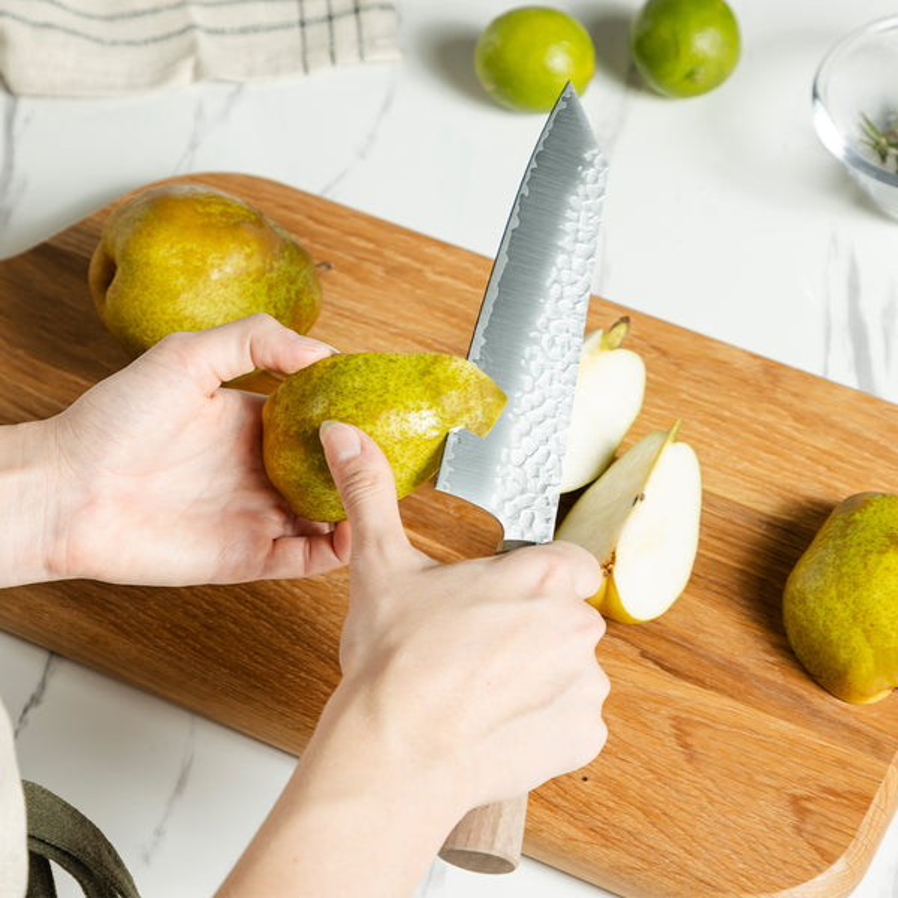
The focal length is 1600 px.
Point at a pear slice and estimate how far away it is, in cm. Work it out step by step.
Pixel: (641, 527)
Opposite edges: (621, 621), (660, 431)
Apparent span = √((660 - 621)² + (621 - 431)²) = 194 px
Real span ≈ 7.7 cm
Depth = focal length × real span / apparent span = 1600 × 7.7 / 194 = 63.5 cm
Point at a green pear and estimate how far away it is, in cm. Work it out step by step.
Pixel: (376, 409)
Opposite edges: (262, 454), (493, 382)
Apparent span = √((493 - 262)² + (454 - 382)²) = 242 px
Real span ≈ 8.6 cm
Depth = focal length × real span / apparent span = 1600 × 8.6 / 242 = 56.9 cm
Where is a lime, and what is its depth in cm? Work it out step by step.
Pixel: (533, 57)
Opposite edges: (475, 68), (591, 47)
Apparent span = √((591 - 475)² + (68 - 47)²) = 118 px
Real span ≈ 5.9 cm
Depth = focal length × real span / apparent span = 1600 × 5.9 / 118 = 80.0 cm
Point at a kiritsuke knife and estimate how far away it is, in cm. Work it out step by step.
Pixel: (532, 383)
Opposite edges: (472, 868), (567, 84)
Apparent span = √((567 - 472)² + (868 - 84)²) = 790 px
Real span ≈ 29.5 cm
Depth = focal length × real span / apparent span = 1600 × 29.5 / 790 = 59.7 cm
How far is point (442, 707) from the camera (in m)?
0.500
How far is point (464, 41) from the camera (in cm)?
88.2
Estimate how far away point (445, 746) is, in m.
0.499
